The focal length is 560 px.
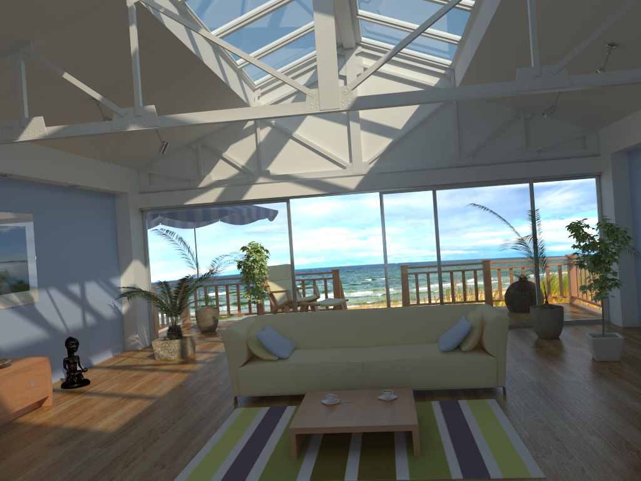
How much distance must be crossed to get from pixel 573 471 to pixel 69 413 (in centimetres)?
404

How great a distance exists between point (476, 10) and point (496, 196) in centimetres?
273

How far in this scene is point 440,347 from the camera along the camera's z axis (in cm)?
466

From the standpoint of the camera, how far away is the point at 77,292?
6.67 meters

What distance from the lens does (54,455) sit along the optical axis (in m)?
3.85

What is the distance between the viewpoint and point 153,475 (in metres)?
3.39

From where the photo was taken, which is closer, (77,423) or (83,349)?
(77,423)

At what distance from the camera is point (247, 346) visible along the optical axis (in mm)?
4826

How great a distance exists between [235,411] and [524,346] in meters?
3.50

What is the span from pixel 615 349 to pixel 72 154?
20.1 ft

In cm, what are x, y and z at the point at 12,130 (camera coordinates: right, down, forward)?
(-226, -80, 407)

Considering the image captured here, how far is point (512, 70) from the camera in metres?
6.13

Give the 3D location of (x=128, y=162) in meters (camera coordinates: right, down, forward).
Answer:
(-2.62, -1.06, 7.58)

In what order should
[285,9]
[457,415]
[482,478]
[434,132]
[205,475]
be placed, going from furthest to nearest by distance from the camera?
[434,132] > [285,9] > [457,415] > [205,475] > [482,478]

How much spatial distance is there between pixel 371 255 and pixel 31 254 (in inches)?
375

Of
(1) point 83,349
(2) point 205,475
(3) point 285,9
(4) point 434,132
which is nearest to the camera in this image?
(2) point 205,475

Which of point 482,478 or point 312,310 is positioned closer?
point 482,478

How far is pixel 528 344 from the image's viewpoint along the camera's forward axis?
639cm

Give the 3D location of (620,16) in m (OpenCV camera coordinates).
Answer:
(1.92, -1.44, 3.57)

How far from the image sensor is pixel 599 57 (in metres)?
5.12

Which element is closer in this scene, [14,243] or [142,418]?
[142,418]

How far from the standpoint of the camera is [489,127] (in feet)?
24.8

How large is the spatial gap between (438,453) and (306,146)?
5.25 metres
